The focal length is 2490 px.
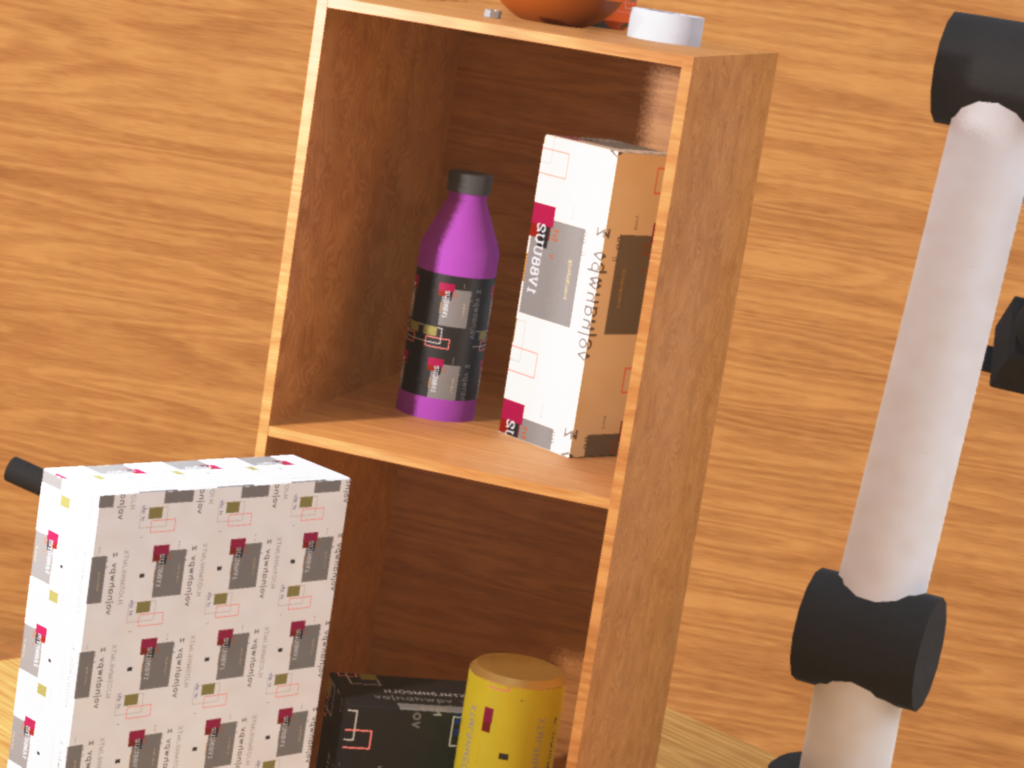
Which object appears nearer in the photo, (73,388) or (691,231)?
(691,231)

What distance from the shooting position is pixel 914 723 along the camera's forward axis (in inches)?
168.34

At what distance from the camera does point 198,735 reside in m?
1.460

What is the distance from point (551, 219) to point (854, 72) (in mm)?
2561

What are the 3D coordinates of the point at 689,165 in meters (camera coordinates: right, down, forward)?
(0.109, -0.134, 1.527)

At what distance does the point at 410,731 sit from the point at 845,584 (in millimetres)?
346

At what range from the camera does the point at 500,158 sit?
1.826m

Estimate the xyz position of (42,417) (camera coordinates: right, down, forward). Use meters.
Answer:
(-0.822, 0.059, 4.352)

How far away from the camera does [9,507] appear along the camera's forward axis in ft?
14.390

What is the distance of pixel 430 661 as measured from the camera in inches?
74.59

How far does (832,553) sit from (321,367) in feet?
8.808

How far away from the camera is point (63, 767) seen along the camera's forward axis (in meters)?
1.397

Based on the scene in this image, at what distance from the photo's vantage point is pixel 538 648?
1.870 m

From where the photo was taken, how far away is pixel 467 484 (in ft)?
6.126

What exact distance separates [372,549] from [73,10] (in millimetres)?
2567

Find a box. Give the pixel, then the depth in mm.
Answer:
(582, 294), 1614 mm

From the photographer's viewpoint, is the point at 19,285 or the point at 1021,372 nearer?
the point at 1021,372

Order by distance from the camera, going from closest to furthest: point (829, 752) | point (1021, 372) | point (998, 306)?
1. point (829, 752)
2. point (1021, 372)
3. point (998, 306)

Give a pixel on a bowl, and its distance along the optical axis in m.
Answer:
(563, 11), 1.623 m
